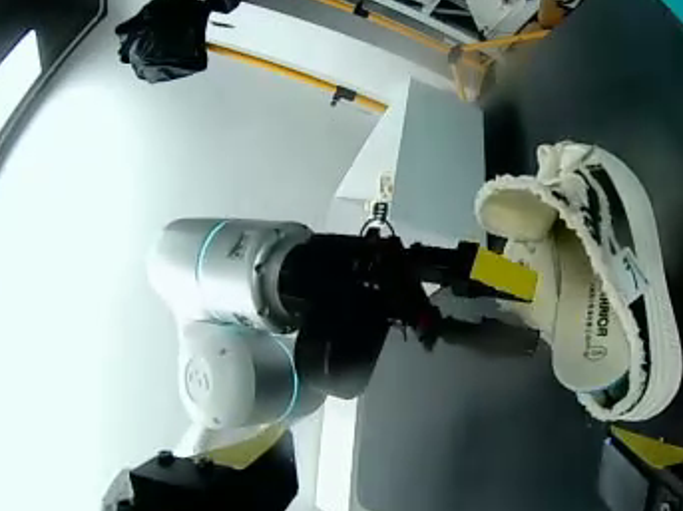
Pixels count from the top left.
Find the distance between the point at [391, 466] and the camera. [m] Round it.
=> Around 0.6 m
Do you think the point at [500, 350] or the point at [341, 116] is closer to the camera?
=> The point at [500, 350]
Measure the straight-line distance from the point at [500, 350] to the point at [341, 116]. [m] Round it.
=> Around 1.8 m
